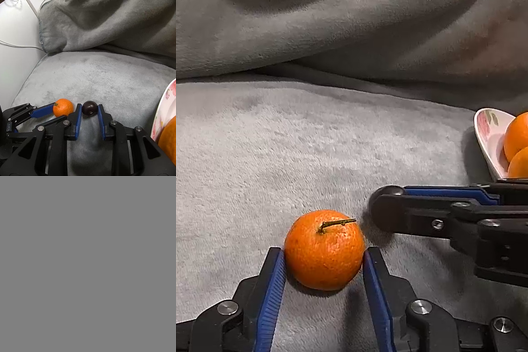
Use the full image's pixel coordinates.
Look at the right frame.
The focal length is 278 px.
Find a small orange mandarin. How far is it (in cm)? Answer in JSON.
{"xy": [324, 250], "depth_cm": 11.0}
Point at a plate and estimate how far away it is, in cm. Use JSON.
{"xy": [487, 130], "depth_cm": 23.8}
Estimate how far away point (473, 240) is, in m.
0.084
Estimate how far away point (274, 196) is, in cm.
15.3
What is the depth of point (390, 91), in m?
0.270
